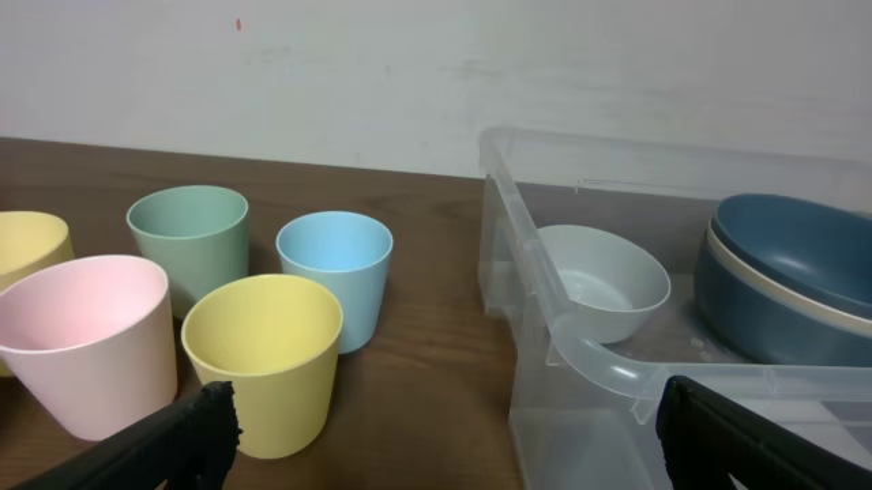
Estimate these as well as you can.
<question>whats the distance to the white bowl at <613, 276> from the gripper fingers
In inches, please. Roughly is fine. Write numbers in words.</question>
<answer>Thirteen inches</answer>
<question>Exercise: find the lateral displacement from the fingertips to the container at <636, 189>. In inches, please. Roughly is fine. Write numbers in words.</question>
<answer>Right by seven inches</answer>
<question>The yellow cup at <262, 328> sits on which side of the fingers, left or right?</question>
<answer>Left</answer>
